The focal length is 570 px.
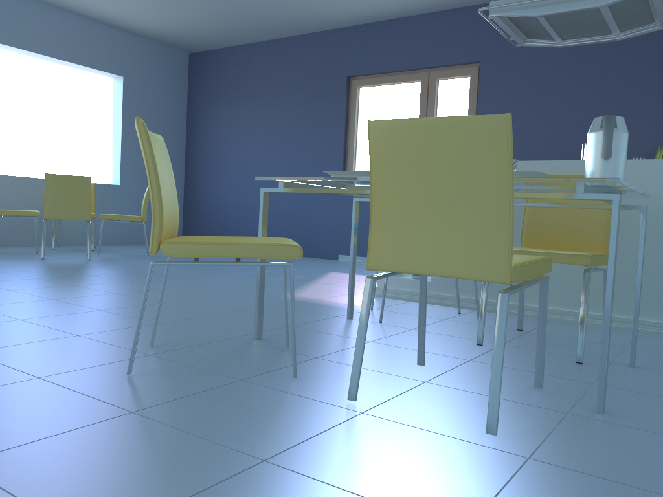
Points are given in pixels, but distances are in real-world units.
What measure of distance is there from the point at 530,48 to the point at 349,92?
1926 mm

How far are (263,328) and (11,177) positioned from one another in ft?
15.2

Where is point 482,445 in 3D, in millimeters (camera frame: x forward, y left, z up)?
(1201, -315, -412)

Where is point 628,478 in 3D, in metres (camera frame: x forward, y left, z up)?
(1.07, -0.56, -0.43)

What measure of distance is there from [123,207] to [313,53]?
113 inches

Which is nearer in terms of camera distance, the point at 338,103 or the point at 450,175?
the point at 450,175

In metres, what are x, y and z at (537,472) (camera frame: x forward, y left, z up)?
(1.08, -0.39, -0.42)

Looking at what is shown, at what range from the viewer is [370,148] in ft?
4.63

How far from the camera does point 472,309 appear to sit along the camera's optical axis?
3092mm

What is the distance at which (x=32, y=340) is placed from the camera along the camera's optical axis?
190 centimetres

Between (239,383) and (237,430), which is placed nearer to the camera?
(237,430)

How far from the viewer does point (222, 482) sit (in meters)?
0.97

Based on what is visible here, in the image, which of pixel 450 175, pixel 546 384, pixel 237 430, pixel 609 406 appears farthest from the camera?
pixel 546 384

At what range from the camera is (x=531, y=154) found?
5068mm

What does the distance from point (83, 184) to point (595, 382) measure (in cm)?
427

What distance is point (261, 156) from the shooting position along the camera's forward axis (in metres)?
6.82

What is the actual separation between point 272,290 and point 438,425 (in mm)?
2246

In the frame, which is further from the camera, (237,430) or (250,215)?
(250,215)

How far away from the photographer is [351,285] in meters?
2.61

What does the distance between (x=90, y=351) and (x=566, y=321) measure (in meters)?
2.17

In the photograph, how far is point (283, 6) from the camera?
5.62 meters

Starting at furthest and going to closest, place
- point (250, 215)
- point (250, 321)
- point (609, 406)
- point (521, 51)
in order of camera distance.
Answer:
point (250, 215)
point (521, 51)
point (250, 321)
point (609, 406)

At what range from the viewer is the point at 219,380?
1562 millimetres
